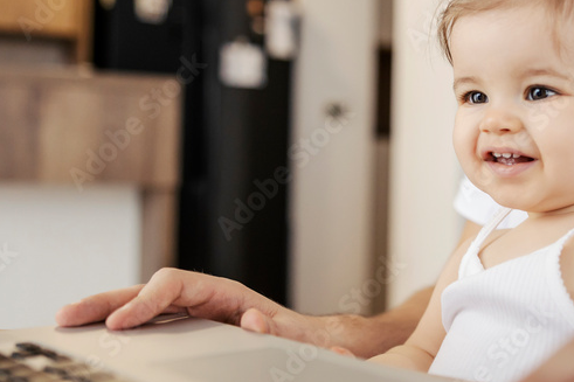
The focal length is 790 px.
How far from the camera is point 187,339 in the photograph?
2.24ft

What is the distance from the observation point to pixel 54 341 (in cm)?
68

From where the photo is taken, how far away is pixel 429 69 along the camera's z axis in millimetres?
3515

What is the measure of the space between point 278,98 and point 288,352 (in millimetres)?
4046

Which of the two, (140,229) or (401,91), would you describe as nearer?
(140,229)

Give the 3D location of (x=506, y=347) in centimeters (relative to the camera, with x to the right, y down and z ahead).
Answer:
(22, 15, 76)

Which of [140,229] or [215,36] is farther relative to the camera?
[215,36]

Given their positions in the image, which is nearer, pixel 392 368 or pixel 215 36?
pixel 392 368

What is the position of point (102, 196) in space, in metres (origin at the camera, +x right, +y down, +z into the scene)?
(-0.51, 0.01, 2.30)

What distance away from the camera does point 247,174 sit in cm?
448

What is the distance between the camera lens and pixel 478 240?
936 mm

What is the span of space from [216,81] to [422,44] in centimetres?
131

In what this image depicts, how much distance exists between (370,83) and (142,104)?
299 cm

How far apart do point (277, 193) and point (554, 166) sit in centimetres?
385

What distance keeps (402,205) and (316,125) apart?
1.37 m

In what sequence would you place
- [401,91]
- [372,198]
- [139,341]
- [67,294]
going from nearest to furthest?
[139,341], [67,294], [401,91], [372,198]

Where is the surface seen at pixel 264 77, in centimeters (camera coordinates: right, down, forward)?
(-12, -65, 454)

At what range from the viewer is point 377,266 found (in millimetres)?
5237

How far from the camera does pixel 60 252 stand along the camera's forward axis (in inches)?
85.5

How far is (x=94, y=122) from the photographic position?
230 cm

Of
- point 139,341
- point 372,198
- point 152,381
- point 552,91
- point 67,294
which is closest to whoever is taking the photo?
point 152,381

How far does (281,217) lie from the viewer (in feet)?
15.3

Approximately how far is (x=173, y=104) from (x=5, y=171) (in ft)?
1.69
